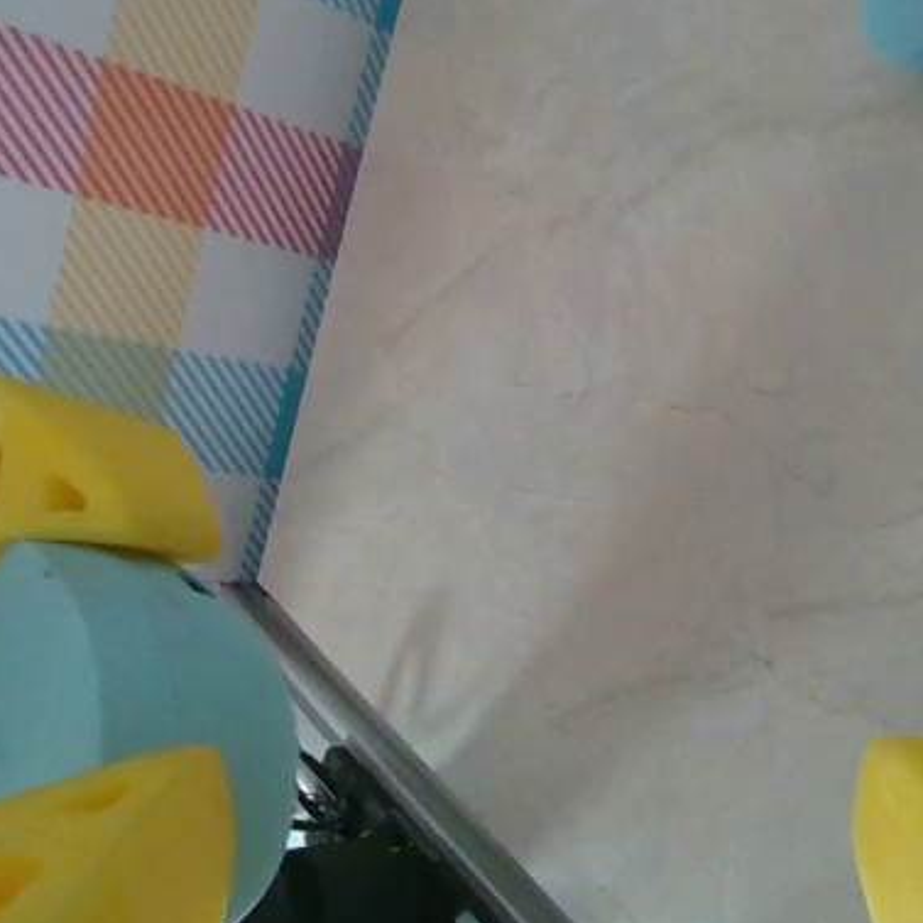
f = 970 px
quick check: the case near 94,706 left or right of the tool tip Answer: It's left for the case near 94,706.
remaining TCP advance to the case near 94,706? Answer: 0.2 inches from the fingertips.
